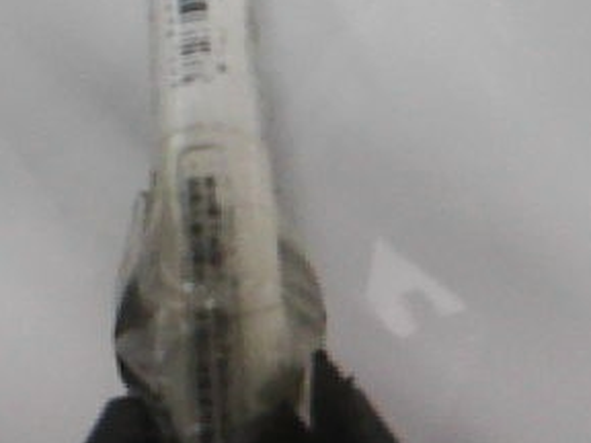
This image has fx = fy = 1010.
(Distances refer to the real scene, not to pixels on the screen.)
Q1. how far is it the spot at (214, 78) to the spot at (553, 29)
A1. Straight line: 52 millimeters.

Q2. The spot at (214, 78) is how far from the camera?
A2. The depth is 134 millimeters.

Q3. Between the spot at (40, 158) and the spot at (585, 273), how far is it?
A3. roughly 100 millimeters

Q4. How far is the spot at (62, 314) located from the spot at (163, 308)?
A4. I get 70 millimeters.

